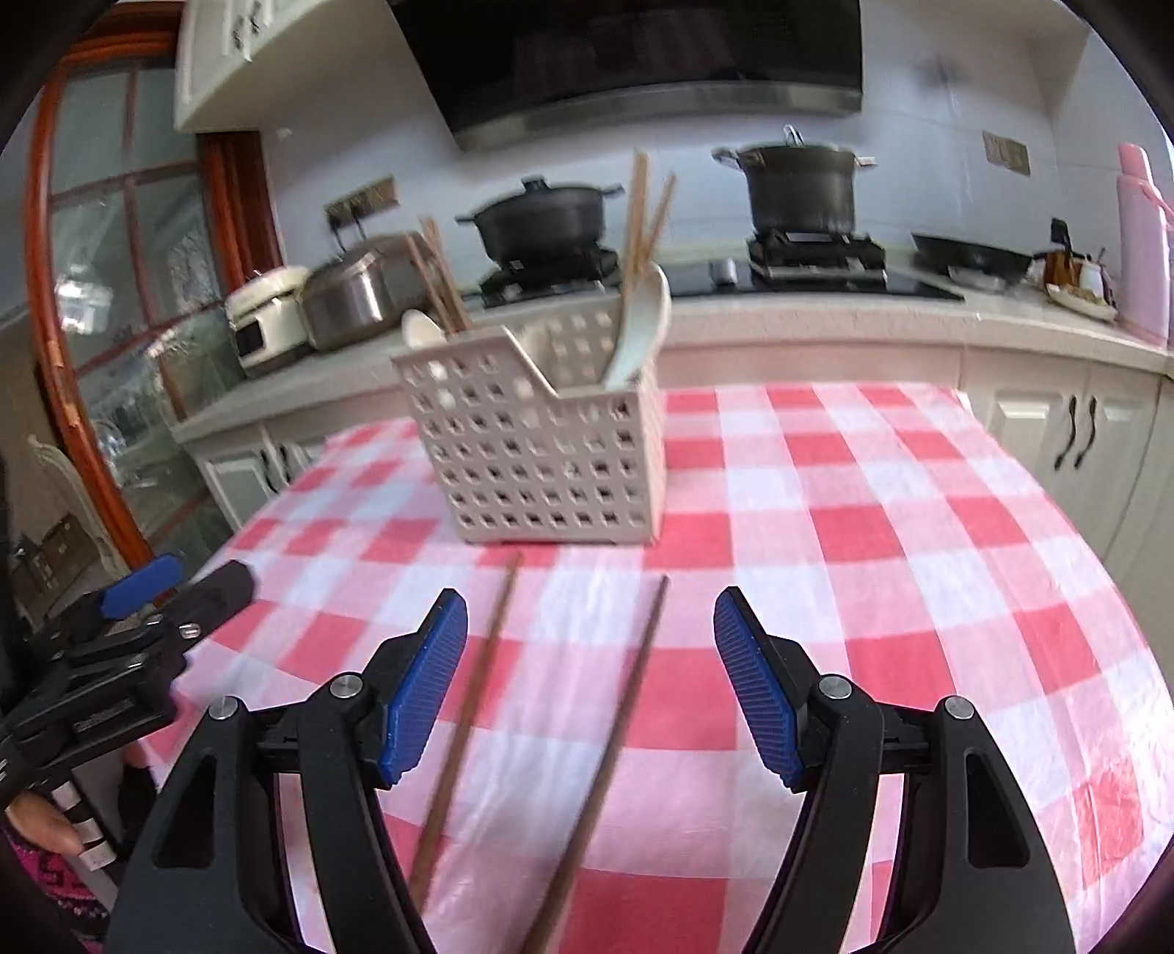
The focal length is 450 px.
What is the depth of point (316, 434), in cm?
67.2
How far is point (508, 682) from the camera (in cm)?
21.3
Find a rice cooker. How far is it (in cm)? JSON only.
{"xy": [263, 310], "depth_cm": 79.6}
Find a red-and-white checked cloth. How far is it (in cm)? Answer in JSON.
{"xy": [878, 531], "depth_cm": 25.2}
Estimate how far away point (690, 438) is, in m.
0.403
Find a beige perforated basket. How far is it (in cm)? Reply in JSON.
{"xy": [536, 452], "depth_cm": 26.4}
